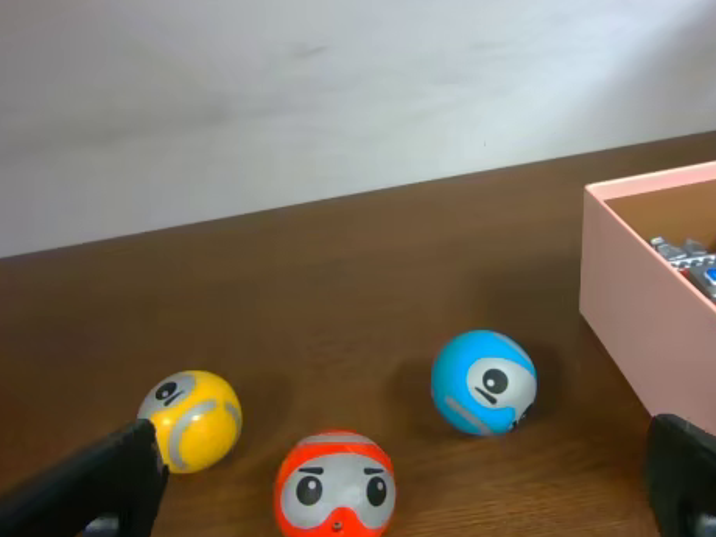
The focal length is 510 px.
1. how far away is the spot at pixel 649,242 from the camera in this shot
322 mm
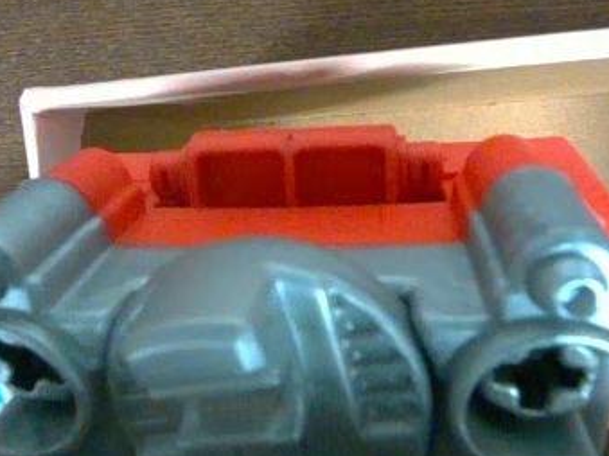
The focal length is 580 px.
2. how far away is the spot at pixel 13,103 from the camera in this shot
200 mm
